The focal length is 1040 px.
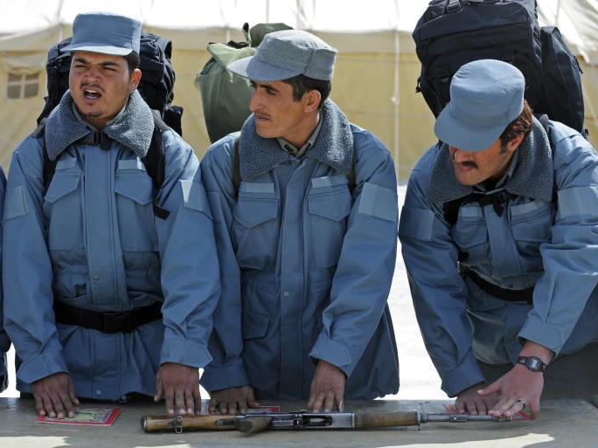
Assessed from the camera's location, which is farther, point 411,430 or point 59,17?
point 59,17

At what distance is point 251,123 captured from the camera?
3.41m

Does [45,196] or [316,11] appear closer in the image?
[45,196]

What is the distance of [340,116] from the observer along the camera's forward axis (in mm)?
3451

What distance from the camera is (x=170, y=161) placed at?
3.37m

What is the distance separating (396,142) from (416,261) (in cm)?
1195

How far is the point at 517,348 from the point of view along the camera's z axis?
3.58 m

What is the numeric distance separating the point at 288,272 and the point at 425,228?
18.5 inches

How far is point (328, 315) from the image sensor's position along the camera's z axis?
10.6 feet

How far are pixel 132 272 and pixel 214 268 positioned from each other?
0.31 m

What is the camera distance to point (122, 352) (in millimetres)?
3427

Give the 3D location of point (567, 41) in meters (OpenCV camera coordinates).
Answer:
(3.80, -2.59, 14.78)

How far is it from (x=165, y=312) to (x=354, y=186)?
74 cm

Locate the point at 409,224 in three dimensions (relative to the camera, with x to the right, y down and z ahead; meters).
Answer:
(0.37, 0.00, 3.45)

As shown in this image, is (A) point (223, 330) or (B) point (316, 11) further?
(B) point (316, 11)

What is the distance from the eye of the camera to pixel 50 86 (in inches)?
149

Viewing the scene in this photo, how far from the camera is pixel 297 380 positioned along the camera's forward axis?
3.53 m

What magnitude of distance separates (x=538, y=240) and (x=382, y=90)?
1185cm

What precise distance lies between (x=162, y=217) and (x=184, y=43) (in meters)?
11.4

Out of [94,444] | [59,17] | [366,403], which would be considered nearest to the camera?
[94,444]

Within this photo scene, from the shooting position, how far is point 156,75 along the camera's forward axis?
3.75 metres

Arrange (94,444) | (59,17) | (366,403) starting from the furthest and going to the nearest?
1. (59,17)
2. (366,403)
3. (94,444)

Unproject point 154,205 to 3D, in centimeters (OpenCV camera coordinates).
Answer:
(-46, -6, 331)
